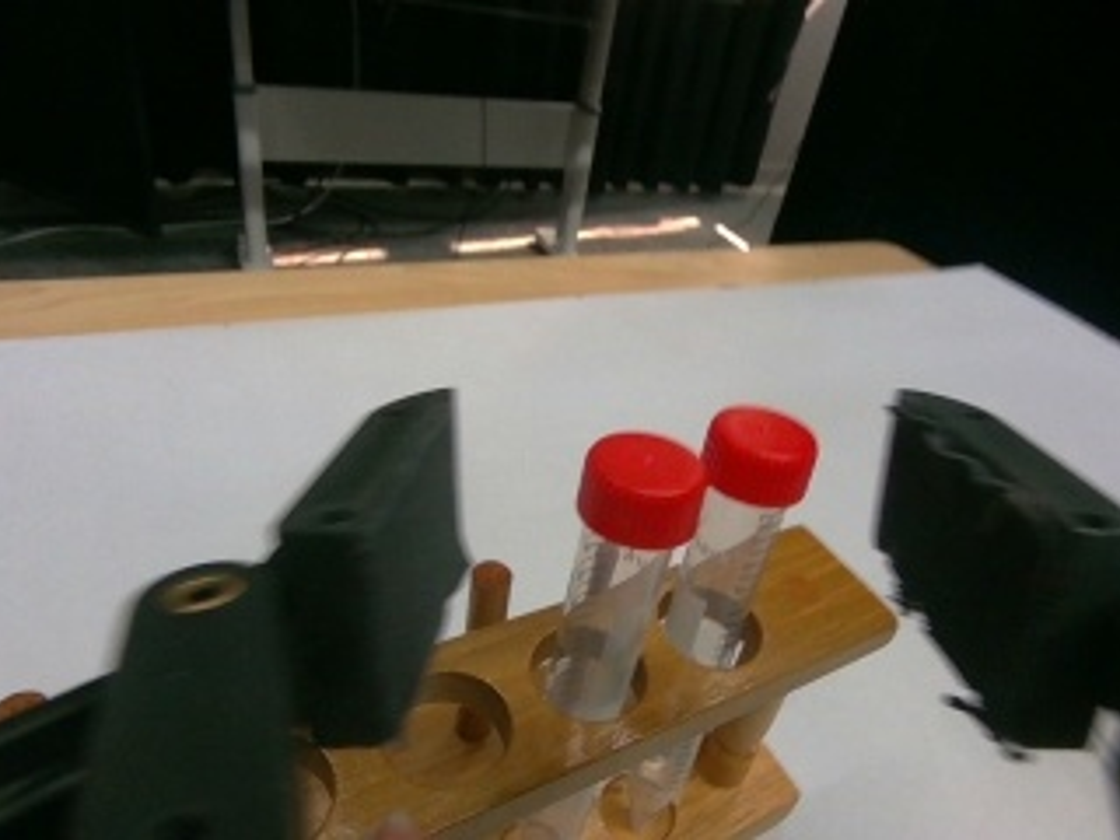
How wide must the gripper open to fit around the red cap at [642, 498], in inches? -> 0.6 inches
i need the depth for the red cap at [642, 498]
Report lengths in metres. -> 0.096 metres
